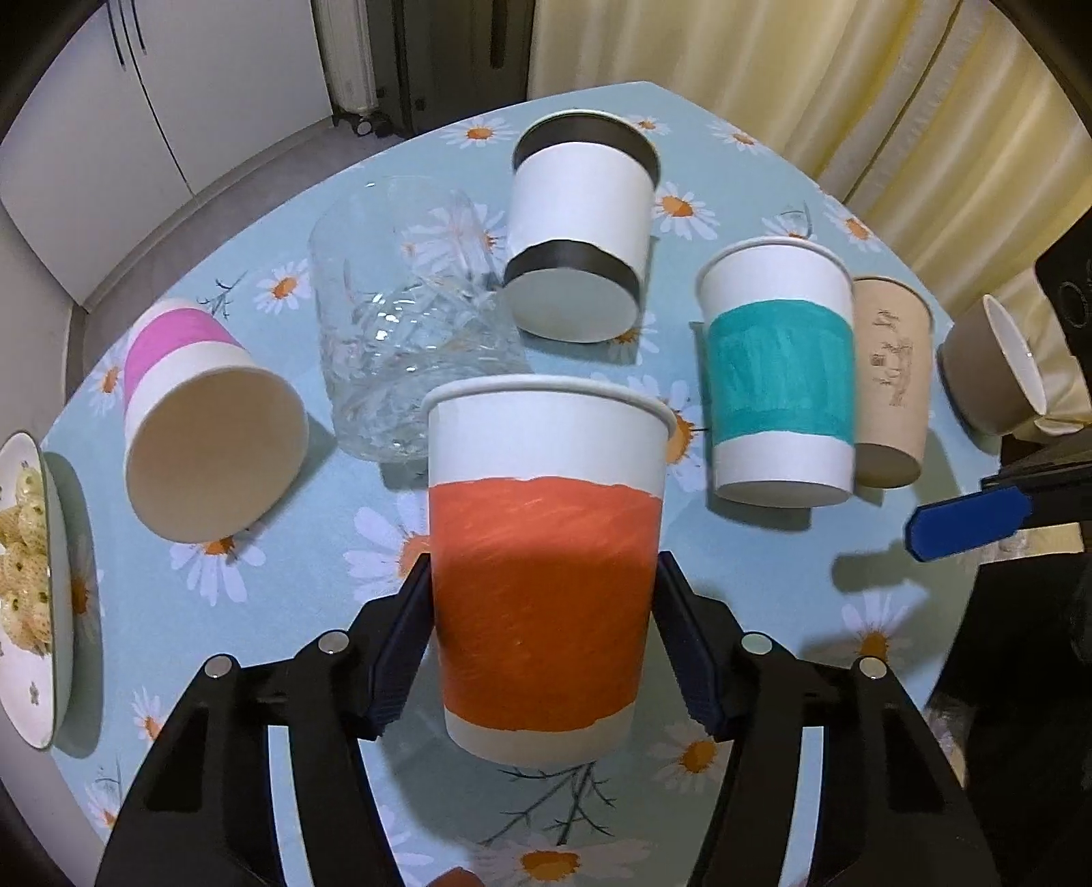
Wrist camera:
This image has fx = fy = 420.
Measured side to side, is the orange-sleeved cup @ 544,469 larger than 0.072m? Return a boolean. false
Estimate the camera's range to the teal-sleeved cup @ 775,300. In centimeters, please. Its depth is about 12.6cm.
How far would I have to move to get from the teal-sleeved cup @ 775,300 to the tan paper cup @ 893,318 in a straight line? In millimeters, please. Close to 77mm.
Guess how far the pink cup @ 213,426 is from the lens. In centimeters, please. Depth: 10.1cm.
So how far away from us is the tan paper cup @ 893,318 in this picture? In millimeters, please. It's 136mm away.
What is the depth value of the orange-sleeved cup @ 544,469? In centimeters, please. I'd estimate 8.7cm.
